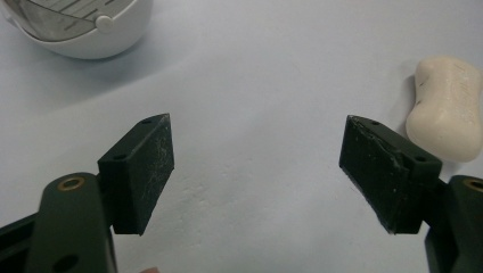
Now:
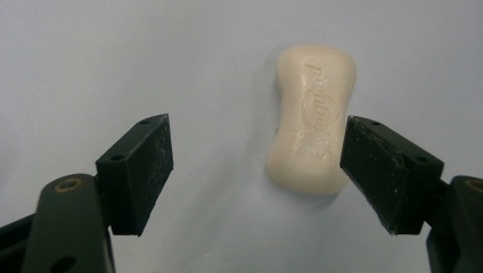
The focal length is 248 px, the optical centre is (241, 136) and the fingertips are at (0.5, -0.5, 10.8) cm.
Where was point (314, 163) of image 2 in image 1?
[462, 125]
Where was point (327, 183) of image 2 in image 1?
[472, 143]
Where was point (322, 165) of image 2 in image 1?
[468, 128]
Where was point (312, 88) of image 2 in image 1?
[458, 79]
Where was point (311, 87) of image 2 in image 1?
[457, 78]
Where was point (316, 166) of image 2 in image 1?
[463, 128]
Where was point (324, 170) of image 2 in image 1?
[469, 132]
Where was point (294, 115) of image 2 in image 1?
[444, 90]
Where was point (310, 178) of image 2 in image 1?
[455, 135]
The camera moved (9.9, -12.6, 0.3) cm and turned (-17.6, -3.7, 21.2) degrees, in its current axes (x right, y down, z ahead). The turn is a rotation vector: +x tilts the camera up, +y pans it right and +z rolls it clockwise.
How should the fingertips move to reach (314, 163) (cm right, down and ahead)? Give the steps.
Match in image 1: (462, 125)
Lens distortion: small
Corrected for the turn = (462, 125) rotated by (17.6, 3.7, -21.2) degrees = (485, -59)
Shift in y = -59 − 163 = -222 px
Pixels from centre = -59 − 136 = -195 px
Depth = (focal length × move down − pixels from centre × move ahead) / shift = (248 × (-12.6) − (-195) × 0.3) / (-222) = (-3124.8 − (-58.5)) / (-222) = -3066.3 / (-222) = 13.8 cm
Right of the camera = (x − centre x) × depth / focal length = (314 − 241) × 13.8 / 248 = 4.1 cm
Down from the camera = (y − centre y) × depth / focal length = (163 − 136) × 13.8 / 248 = 1.5 cm
From the fingertips = (right, down, depth) − fingertips = (4.1, 1.5, 13.8) − (0.5, -0.5, 10.8) = (3.6, 2.0, 3.0) cm
Between the fingers? no
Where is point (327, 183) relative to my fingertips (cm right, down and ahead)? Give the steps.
Match in image 1: (472, 143)
Lens distortion: small
Corrected for the turn = (472, 143) rotated by (17.6, 3.7, -21.2) degrees = (499, -40)
Shift in y = -40 − 183 = -223 px
Pixels from centre = -40 − 136 = -176 px
Depth = (focal length × move down − pixels from centre × move ahead) / shift = (248 × (-12.6) − (-176) × 0.3) / (-223) = (-3124.8 − (-52.8)) / (-223) = -3072 / (-223) = 13.8 cm
Right of the camera = (x − centre x) × depth / focal length = (327 − 241) × 13.8 / 248 = 4.8 cm
Down from the camera = (y − centre y) × depth / focal length = (183 − 136) × 13.8 / 248 = 2.6 cm
From the fingertips = (right, down, depth) − fingertips = (4.8, 2.6, 13.8) − (0.5, -0.5, 10.8) = (4.3, 3.1, 3.0) cm
Between the fingers? no
